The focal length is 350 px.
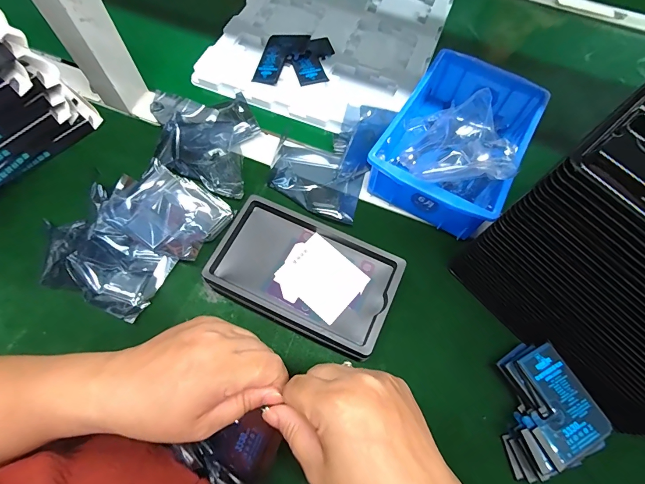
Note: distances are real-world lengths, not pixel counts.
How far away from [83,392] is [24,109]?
0.971ft

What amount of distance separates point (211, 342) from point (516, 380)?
253mm

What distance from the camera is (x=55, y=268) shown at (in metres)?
0.340

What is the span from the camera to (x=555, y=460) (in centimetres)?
26.4

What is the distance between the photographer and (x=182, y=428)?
0.200 meters

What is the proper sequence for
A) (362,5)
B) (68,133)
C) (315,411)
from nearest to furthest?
(315,411), (68,133), (362,5)

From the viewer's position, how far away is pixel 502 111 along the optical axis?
1.382 feet

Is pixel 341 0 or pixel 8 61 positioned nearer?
pixel 8 61

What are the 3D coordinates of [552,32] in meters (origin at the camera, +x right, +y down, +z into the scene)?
(0.356, -0.324, 0.540)

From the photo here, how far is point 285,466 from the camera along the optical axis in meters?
0.283

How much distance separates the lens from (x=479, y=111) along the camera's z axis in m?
0.429

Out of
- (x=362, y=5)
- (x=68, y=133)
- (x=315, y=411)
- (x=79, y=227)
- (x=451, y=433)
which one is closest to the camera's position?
(x=315, y=411)

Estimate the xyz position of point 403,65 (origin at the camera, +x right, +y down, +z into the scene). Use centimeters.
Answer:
(11.2, -24.2, 48.1)

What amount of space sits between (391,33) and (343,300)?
1.350 feet

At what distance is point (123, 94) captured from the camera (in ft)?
1.353

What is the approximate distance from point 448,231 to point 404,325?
0.112 metres

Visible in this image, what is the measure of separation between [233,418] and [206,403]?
0.027 meters

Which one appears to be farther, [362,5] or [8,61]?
[362,5]

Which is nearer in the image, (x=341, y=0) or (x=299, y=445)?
(x=299, y=445)

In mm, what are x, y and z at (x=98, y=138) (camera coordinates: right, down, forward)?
(-267, -124, 418)

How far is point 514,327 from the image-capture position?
1.079 ft

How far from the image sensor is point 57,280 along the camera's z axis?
33.6cm

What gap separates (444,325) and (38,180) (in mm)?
464
